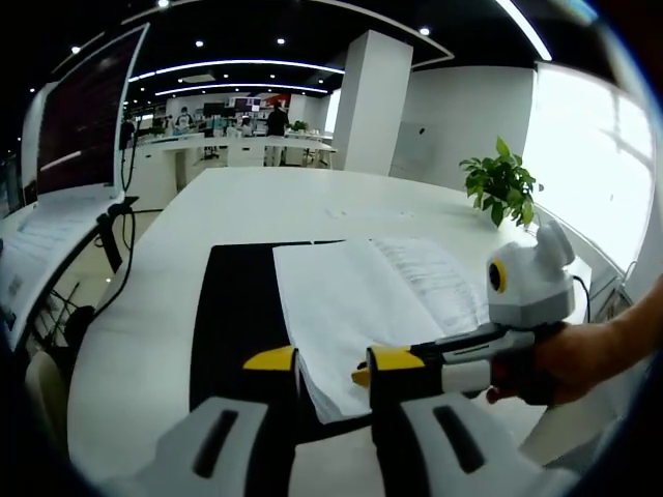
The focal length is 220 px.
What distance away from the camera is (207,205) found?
1.626 ft

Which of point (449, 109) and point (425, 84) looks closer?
point (449, 109)

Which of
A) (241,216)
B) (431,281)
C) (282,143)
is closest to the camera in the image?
(431,281)

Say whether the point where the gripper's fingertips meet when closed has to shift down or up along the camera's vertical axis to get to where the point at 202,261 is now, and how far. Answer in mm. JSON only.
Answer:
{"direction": "up", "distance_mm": 38}

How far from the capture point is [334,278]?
1.054 ft

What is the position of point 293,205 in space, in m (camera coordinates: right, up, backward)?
(-0.105, 0.113, -0.559)

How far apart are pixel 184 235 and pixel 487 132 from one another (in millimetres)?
3085

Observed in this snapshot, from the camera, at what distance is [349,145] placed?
2.605 m

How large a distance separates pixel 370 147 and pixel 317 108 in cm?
462.2

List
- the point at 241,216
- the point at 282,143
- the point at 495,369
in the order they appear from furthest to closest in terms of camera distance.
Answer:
the point at 282,143 → the point at 241,216 → the point at 495,369

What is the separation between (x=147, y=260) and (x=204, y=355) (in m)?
0.232

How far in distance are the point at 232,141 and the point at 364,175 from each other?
186.3 centimetres

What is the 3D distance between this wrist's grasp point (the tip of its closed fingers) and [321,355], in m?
0.106

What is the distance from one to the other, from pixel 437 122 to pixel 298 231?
3.349 metres

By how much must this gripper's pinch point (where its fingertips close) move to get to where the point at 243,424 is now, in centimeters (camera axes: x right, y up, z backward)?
(-2.9, 0.8, 7.2)

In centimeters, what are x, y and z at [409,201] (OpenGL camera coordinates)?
(28.9, 18.0, -78.3)

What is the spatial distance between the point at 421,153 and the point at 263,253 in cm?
342.2

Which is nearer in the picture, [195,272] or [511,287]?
[511,287]

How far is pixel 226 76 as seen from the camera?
13.752 feet

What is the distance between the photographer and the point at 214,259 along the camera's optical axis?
1.038 ft

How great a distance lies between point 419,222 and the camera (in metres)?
0.604

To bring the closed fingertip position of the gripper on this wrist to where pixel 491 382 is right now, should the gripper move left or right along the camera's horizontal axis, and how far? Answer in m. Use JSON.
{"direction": "right", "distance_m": 0.095}

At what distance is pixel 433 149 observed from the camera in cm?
279.2

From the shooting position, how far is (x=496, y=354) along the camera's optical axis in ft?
0.307

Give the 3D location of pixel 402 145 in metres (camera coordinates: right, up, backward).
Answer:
(1.203, 1.808, -3.387)

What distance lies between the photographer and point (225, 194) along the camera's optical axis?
0.577 meters

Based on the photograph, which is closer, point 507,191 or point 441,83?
point 507,191
